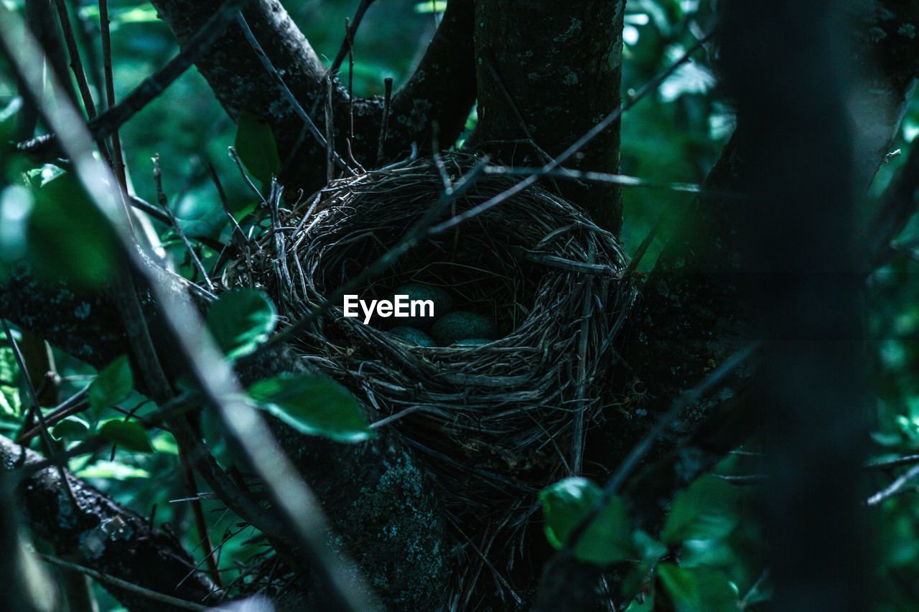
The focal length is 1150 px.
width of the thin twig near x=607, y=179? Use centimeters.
0.4 cm
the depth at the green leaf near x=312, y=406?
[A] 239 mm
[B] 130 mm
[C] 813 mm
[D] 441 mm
D
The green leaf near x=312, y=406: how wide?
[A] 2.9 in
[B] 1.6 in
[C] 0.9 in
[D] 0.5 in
C
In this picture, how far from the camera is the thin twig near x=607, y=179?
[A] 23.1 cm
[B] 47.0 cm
B
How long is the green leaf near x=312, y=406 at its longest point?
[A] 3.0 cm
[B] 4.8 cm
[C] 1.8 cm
B
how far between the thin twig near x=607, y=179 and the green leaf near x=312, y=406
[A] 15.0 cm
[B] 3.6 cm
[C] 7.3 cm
A
